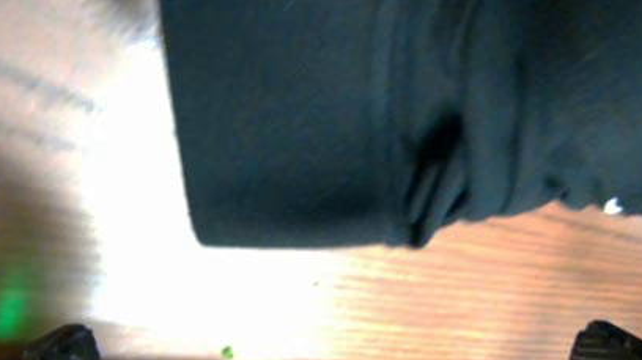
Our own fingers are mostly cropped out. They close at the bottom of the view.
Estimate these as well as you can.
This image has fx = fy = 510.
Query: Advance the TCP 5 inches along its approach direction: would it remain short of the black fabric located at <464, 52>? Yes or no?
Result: no
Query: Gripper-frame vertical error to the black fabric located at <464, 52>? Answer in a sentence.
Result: Looking through the wrist camera, the vertical separation between the gripper's forward line and the black fabric located at <464, 52> is 1.5 inches up.
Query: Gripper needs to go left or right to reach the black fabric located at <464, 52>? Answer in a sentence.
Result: Relative to my fingers, the black fabric located at <464, 52> is on my right.
